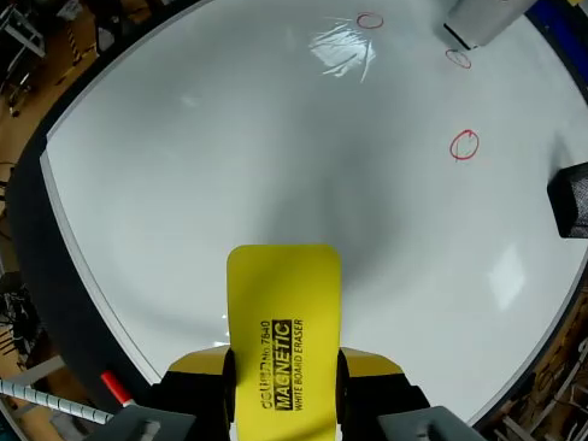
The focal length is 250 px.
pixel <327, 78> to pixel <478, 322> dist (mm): 257
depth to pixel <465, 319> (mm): 176
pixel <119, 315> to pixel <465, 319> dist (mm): 310
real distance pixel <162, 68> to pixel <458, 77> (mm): 302
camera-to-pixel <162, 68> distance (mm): 195
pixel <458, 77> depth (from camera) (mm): 196
